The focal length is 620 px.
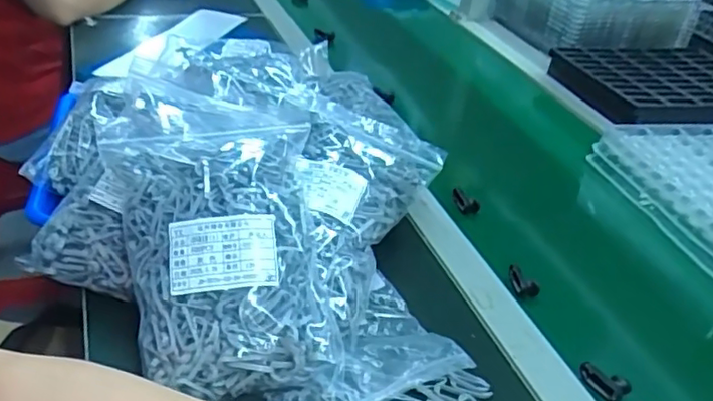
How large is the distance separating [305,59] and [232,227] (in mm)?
485

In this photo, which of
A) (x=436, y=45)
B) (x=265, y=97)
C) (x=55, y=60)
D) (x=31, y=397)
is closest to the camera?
(x=31, y=397)

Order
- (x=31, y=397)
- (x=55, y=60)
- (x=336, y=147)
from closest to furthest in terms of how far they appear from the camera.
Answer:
(x=31, y=397), (x=336, y=147), (x=55, y=60)

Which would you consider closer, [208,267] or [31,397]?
[31,397]

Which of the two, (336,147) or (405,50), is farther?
(405,50)

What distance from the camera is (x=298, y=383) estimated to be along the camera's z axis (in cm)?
40.9

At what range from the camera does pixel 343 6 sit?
154.1 centimetres

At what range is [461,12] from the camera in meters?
1.15

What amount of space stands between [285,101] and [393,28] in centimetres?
84.0

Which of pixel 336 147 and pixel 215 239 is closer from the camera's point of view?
pixel 215 239

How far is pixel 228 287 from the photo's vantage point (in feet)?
1.30

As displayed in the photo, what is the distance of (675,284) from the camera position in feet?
2.17

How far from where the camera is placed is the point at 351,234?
0.49 m

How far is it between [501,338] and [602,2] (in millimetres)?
698

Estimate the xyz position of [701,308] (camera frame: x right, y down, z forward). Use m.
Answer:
(0.343, 0.108, 0.617)

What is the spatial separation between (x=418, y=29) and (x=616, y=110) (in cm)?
55.5

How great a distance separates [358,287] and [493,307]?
0.402ft

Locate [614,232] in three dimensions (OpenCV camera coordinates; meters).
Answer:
(0.316, 0.041, 0.767)

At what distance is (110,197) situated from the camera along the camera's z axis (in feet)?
1.52

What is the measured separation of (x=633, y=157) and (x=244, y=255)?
1.578 feet

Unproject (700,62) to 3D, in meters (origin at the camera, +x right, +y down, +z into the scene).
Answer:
(0.521, -0.206, 0.971)

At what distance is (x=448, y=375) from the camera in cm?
43.5

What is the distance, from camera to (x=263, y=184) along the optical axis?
17.44 inches
